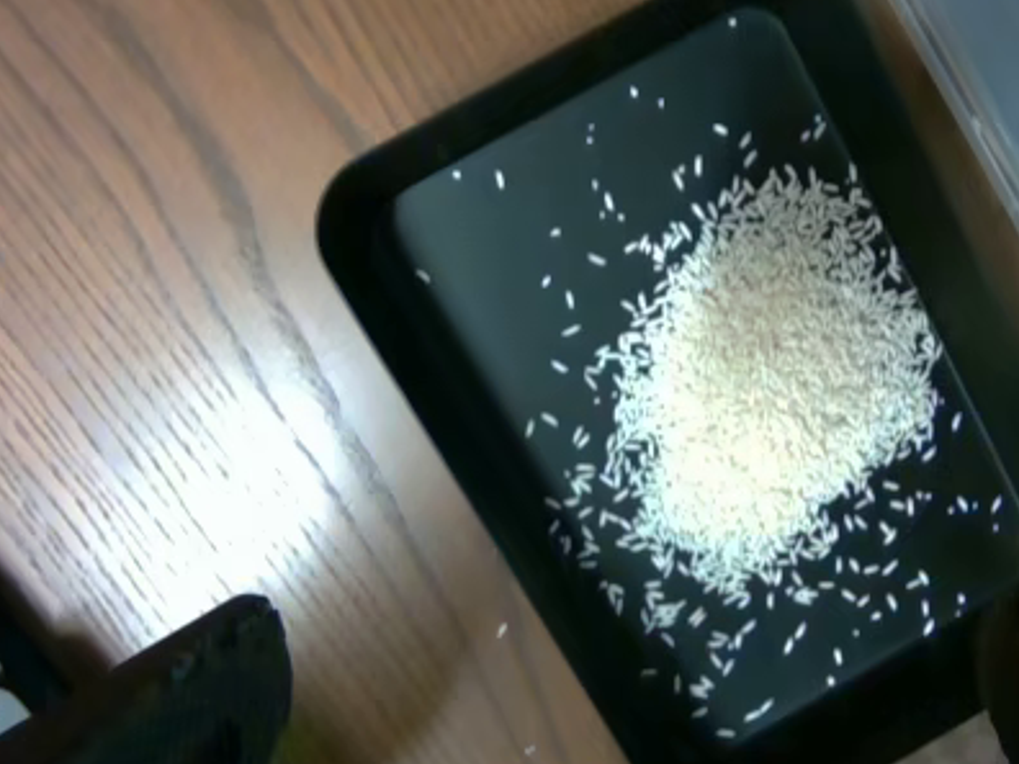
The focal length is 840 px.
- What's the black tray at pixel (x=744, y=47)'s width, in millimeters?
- I'd put it at 197 mm.
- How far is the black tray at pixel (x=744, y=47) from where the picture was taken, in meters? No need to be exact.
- Maybe 0.30 m.
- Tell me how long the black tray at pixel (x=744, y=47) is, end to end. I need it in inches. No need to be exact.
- It's about 11 in long.
